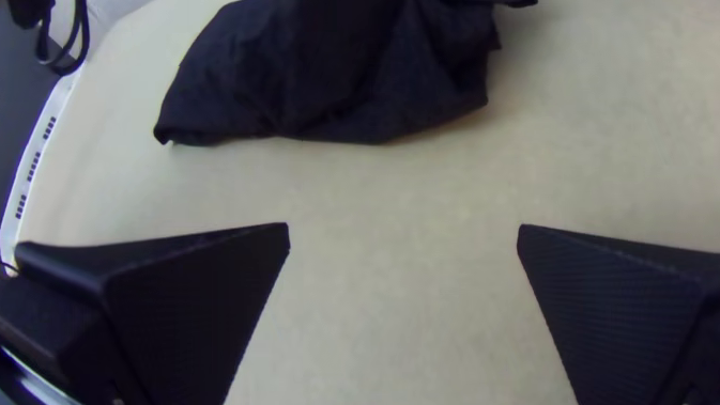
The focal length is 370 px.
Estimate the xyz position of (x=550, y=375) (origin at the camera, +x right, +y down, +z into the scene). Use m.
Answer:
(0.090, 0.091, 0.152)

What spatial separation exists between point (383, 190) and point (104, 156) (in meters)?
0.428

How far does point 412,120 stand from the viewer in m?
0.205

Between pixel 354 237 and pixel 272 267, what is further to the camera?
pixel 354 237

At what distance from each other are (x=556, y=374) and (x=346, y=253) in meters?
0.139

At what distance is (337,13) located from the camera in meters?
0.213

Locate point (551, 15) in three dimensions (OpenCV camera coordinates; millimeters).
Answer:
(138, -133, 214)

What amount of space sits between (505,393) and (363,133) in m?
0.177

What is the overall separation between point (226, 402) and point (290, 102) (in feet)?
0.735

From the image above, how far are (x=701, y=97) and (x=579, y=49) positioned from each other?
0.306ft

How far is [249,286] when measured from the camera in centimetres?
9.0

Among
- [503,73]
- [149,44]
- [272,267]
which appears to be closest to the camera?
[272,267]

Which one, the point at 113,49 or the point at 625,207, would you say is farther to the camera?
the point at 113,49

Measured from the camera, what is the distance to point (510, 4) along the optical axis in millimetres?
190

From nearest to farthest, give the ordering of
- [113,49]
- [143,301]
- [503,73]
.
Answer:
[143,301], [503,73], [113,49]

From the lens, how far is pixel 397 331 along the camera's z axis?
0.194 meters

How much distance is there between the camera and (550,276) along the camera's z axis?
0.283 feet

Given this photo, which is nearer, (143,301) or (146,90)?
(143,301)

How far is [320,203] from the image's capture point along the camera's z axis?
243mm

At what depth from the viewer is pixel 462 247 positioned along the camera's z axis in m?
0.194

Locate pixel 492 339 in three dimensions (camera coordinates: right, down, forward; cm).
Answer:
(6.5, 7.3, 17.2)

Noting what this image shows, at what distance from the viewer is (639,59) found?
17.5 centimetres

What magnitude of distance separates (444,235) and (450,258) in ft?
0.044
